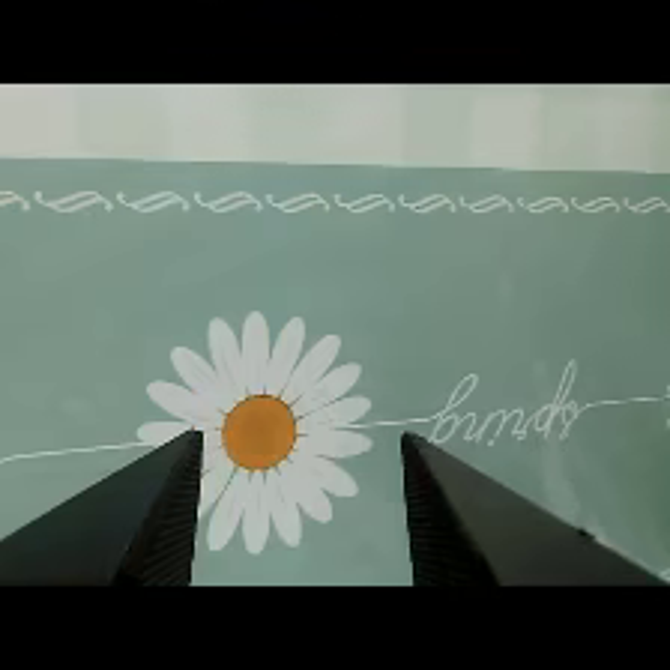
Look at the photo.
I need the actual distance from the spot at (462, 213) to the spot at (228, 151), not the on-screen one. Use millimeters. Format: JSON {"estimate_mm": 127}
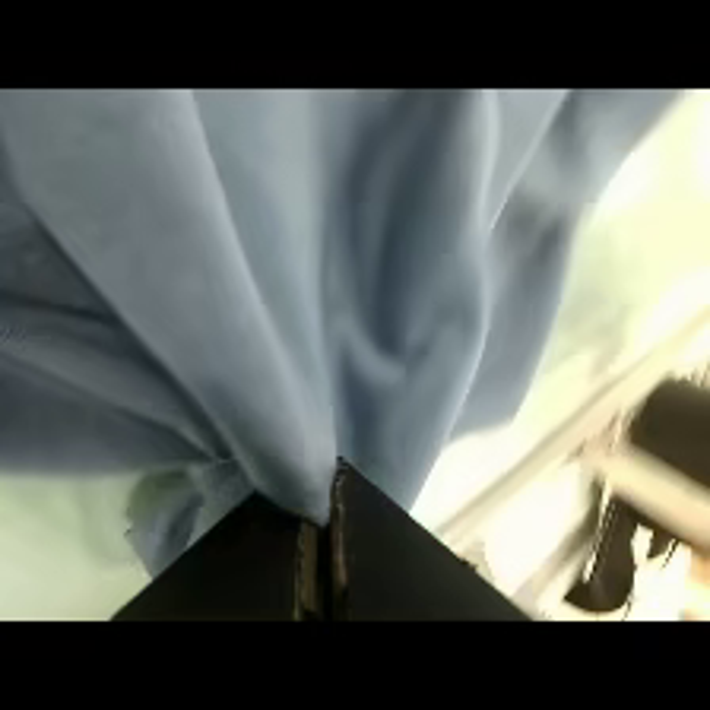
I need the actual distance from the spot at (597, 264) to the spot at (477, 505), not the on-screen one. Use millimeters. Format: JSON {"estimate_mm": 174}
